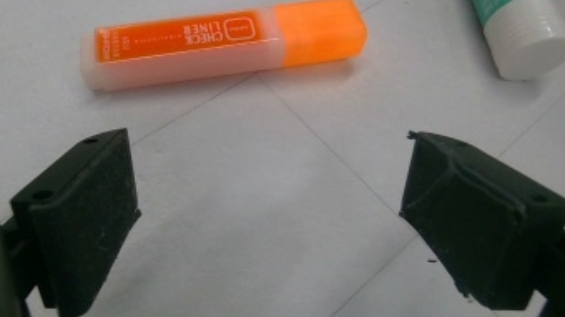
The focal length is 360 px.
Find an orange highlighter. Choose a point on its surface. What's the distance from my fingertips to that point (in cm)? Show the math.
Where the fingertips would meet: at (261, 170), depth ≈ 10.8 cm
Orange highlighter: at (303, 32), depth ≈ 14.5 cm
Forward = object depth - fingertip depth = 14.5 - 10.8 = 3.7 cm
Right of the fingertips ≈ 1.8 cm
Down from the fingertips ≈ -5.7 cm
Total distance = sqrt(forward^2 + right^2 + down^2) = sqrt(3.7^2 + 1.8^2 + (-5.7)^2) = 7.0 cm
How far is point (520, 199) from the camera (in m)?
0.066
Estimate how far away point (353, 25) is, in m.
0.148
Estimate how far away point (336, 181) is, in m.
0.137
